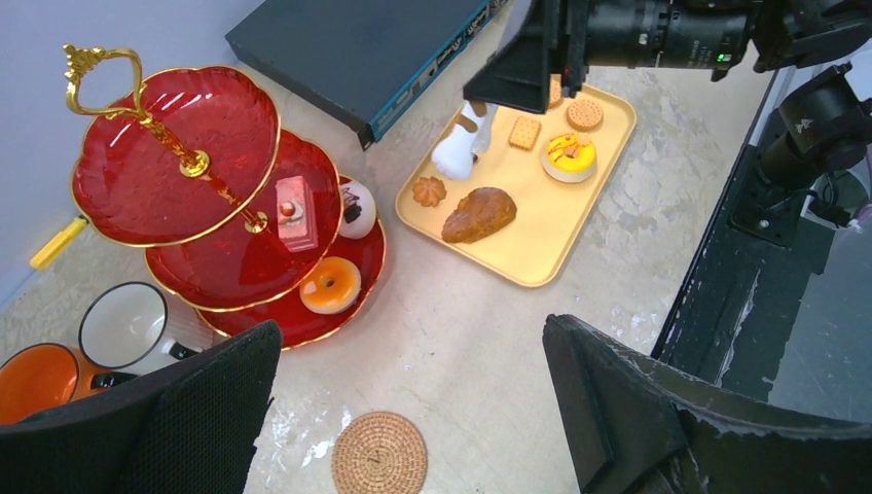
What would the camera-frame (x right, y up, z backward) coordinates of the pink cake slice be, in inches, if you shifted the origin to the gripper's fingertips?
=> (-4.9, 1.5, -10.1)
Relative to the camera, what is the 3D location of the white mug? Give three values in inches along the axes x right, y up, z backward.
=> (-12.4, -2.8, -17.8)
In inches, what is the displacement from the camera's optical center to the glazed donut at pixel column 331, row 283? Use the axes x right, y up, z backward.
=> (-5.0, -1.4, -19.9)
